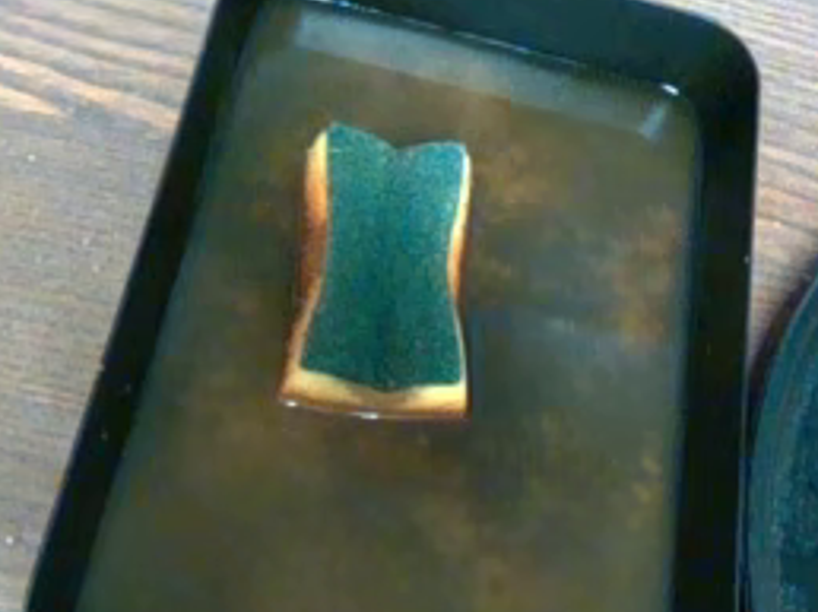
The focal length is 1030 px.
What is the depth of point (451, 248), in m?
0.32
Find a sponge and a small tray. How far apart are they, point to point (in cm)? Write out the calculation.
Sponge: pixel (378, 340), depth ≈ 30.4 cm
Small tray: pixel (432, 594), depth ≈ 30.9 cm
Gap in the image plane ≈ 7.7 cm
Depth gap = 30.9 − 30.4 = 0.5 cm
Straight-line distance = √(gap in the image plane² + depth gap²) = √(7.7² + 0.5²) = 7.7 cm
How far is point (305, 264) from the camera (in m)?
0.33
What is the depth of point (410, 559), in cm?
31.2
